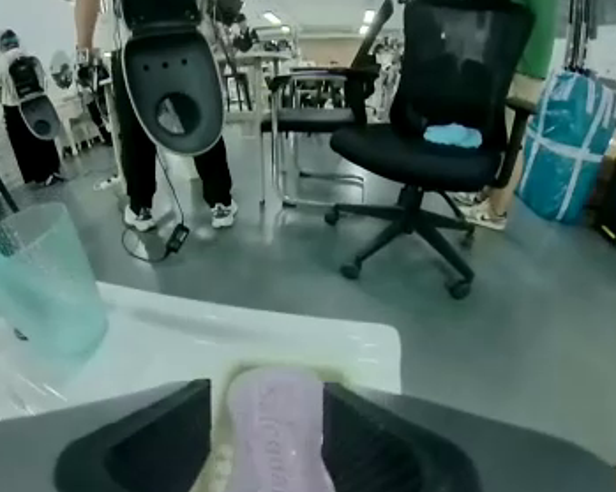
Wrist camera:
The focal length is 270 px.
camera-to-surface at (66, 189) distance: 167.4 cm
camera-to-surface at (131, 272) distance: 93.7 cm
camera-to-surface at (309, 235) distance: 117.6 cm
